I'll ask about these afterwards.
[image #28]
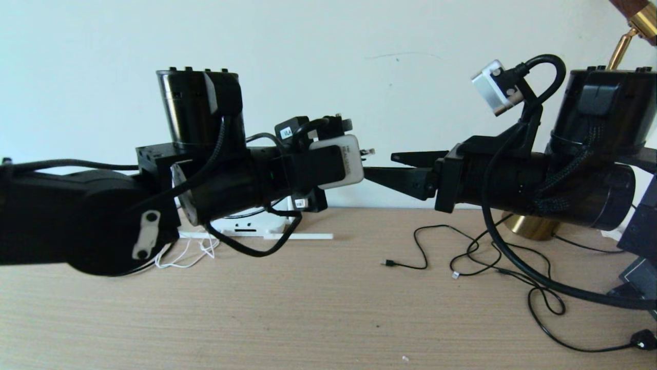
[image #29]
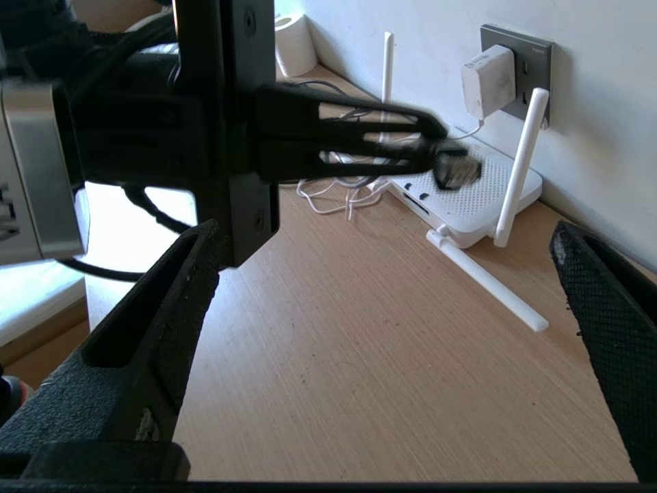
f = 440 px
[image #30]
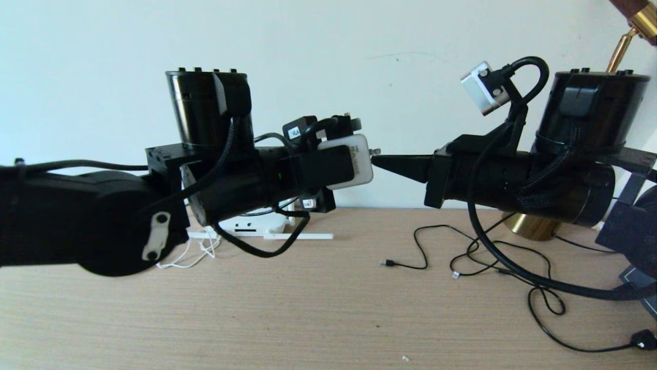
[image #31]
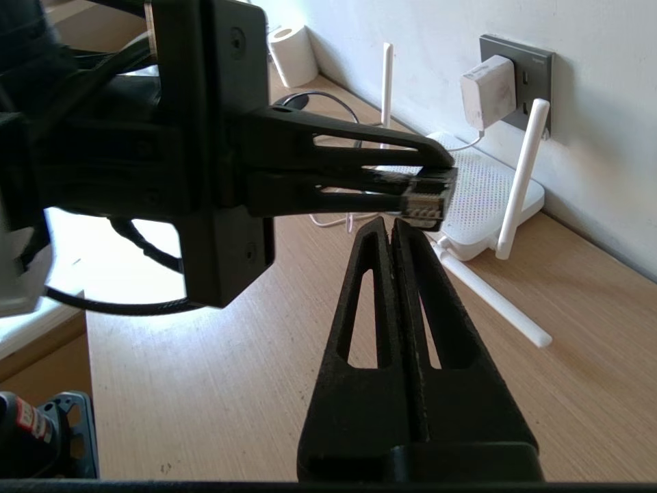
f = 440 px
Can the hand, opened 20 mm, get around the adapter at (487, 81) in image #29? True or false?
False.
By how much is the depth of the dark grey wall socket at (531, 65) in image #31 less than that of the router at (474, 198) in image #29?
101 mm.
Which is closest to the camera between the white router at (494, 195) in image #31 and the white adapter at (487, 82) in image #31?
The white adapter.
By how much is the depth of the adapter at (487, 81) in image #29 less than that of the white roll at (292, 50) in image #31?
440 mm.
